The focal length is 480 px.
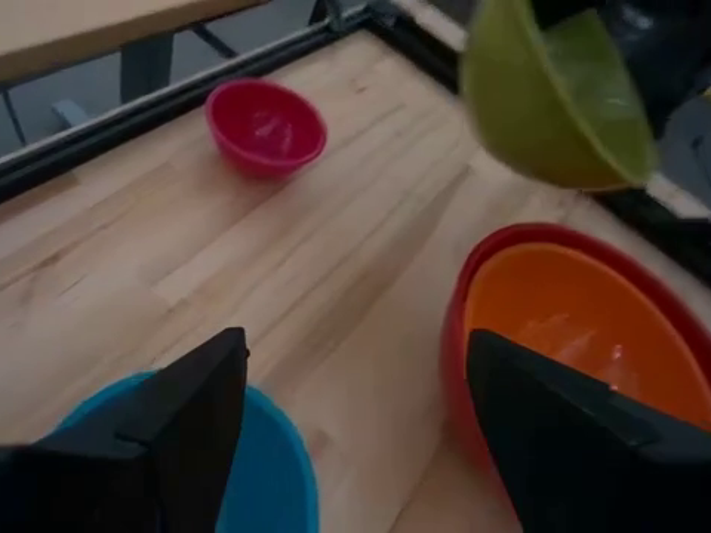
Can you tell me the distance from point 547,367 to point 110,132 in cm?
44.5

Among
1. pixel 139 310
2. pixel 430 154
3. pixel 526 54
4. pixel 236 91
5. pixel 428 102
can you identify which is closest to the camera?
pixel 526 54

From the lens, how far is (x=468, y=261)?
1.228ft

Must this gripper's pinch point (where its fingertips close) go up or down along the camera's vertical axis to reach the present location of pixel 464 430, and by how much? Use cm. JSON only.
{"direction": "down", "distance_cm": 9.3}

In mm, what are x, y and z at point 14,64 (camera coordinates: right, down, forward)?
(-306, -181, 408)

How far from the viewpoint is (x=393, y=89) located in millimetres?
660

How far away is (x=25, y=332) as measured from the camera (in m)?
0.32

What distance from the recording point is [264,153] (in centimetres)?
48.4

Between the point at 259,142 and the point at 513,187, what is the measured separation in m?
0.34

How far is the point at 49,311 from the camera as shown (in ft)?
1.08

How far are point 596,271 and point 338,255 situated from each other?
0.23 meters

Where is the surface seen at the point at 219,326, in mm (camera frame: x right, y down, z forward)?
(-107, 47, 373)

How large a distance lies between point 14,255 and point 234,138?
0.724ft

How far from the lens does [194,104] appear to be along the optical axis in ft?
1.63

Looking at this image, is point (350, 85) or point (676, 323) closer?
point (676, 323)

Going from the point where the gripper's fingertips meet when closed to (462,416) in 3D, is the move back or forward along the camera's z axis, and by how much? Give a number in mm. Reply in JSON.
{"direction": "forward", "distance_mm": 215}

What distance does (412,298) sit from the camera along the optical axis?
46.6cm

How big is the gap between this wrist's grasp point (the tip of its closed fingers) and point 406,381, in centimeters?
31.5

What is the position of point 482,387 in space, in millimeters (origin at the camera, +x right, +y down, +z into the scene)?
(26, 25, 101)

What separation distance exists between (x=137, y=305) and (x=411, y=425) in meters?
0.24

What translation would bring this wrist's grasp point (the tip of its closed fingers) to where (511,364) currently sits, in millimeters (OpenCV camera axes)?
(25, -2, -20)

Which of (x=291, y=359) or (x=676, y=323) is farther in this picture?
(x=676, y=323)

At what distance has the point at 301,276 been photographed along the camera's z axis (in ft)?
1.41

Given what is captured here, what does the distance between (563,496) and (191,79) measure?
1.758ft

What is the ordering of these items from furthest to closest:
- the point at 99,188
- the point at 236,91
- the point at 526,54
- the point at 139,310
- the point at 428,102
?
the point at 428,102 → the point at 236,91 → the point at 99,188 → the point at 139,310 → the point at 526,54

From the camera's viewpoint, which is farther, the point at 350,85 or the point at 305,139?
the point at 350,85

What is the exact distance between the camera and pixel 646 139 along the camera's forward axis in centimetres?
36.4
